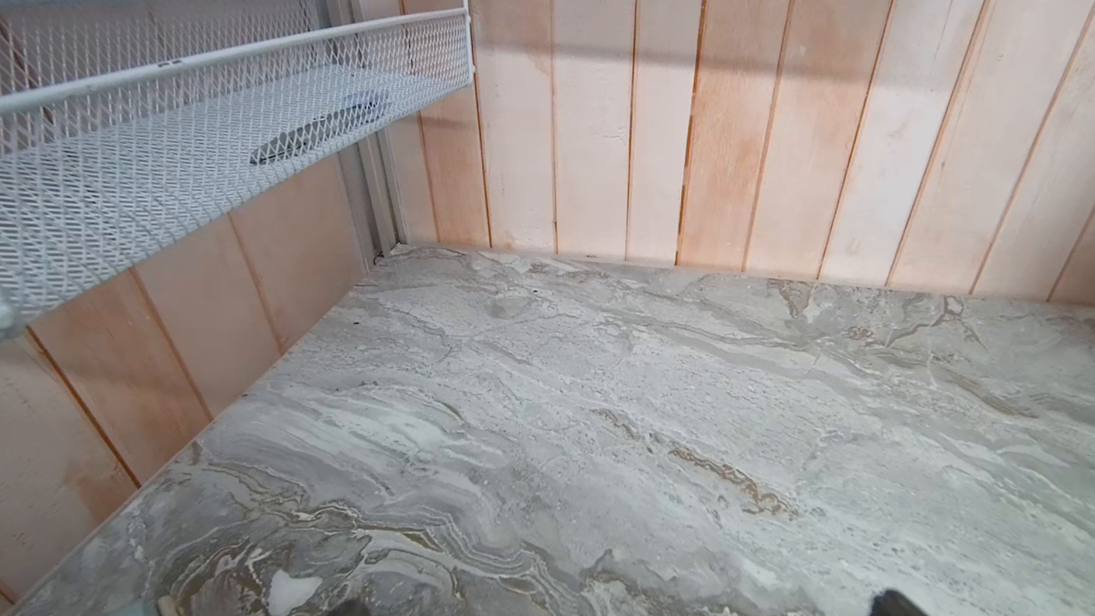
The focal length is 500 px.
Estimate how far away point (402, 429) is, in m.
0.287
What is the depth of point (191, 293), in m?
0.324
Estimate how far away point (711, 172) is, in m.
0.429
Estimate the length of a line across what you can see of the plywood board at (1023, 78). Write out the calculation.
Actual size ≈ 7.2 cm
Endpoints: (969, 56), (1054, 92)
Apparent size = √((1054 − 969)² + (92 − 56)²) = 92 px
